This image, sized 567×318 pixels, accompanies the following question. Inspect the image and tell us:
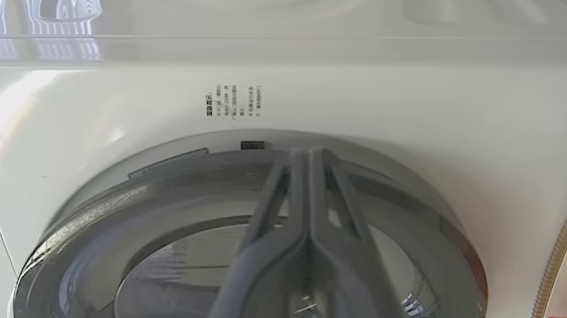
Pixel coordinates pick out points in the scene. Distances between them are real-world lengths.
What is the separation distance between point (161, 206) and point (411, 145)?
0.704 feet

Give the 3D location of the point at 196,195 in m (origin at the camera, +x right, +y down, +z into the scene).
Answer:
(-0.067, 0.028, 0.396)

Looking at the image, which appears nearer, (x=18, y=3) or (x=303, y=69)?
(x=303, y=69)

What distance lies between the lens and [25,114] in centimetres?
39.5

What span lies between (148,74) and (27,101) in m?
0.10

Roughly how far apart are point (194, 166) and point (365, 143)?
0.14 metres

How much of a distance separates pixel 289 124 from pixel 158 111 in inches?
4.15

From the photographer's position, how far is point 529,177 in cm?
45.4

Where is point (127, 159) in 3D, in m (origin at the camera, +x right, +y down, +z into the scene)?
(-0.130, 0.000, 0.420)

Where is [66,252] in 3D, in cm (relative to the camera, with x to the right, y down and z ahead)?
(-17.8, 7.6, 42.5)

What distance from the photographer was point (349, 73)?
1.245 feet

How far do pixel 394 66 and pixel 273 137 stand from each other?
4.52 inches

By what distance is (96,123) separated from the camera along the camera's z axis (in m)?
0.40

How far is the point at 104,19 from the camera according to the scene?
0.44 meters

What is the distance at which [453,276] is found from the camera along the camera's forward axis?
46.9cm

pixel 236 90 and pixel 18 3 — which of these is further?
pixel 18 3

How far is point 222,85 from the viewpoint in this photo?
381 mm

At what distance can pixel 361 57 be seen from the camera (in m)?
0.39

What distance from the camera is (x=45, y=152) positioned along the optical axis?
1.368 ft

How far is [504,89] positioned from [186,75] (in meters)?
0.26

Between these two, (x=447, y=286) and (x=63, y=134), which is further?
(x=447, y=286)
